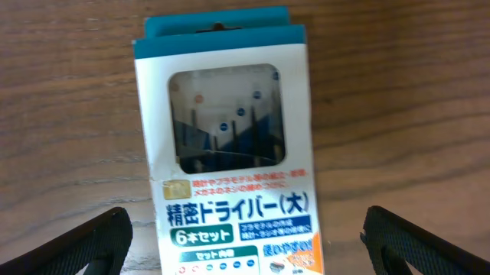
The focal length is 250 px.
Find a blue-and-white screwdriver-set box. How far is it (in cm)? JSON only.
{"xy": [222, 60], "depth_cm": 10.8}
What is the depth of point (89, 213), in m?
0.131
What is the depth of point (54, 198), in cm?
13.0
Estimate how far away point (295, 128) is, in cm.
11.0
